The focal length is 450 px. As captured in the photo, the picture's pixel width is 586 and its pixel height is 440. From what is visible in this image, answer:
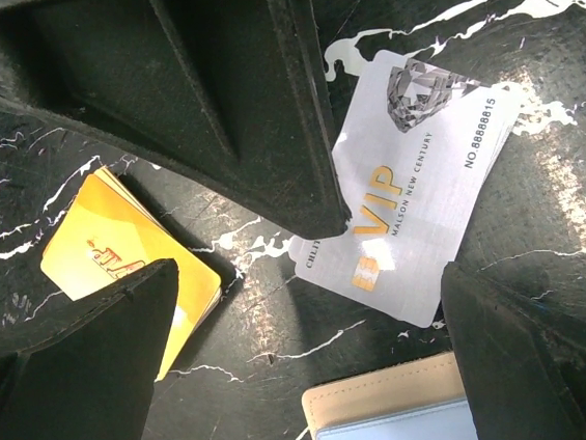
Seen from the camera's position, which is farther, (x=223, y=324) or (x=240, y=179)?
(x=223, y=324)

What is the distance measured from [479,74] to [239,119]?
4.04 inches

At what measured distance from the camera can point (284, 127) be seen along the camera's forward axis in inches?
4.25

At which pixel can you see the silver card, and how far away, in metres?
(422, 173), 0.157 metres

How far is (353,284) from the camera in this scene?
0.162m

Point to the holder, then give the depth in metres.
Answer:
[381, 396], 0.162 metres

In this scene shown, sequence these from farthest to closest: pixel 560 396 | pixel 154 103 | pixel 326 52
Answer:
pixel 326 52 → pixel 154 103 → pixel 560 396

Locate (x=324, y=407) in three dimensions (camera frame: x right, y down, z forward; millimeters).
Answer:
(12, 71, 171)

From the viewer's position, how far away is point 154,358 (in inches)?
5.15

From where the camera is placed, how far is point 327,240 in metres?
0.167

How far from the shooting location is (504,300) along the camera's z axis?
104 mm

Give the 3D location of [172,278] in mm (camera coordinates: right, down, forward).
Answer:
(-39, 19, 149)

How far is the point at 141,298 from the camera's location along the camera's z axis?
12.1cm

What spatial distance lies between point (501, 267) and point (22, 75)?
15.1 centimetres

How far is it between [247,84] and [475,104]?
8.9 cm

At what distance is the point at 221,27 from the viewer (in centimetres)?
9.5

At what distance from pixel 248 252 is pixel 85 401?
10.5cm

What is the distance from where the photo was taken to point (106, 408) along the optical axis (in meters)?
0.102

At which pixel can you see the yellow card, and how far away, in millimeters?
[106,255], 206 millimeters

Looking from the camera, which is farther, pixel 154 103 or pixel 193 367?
pixel 193 367
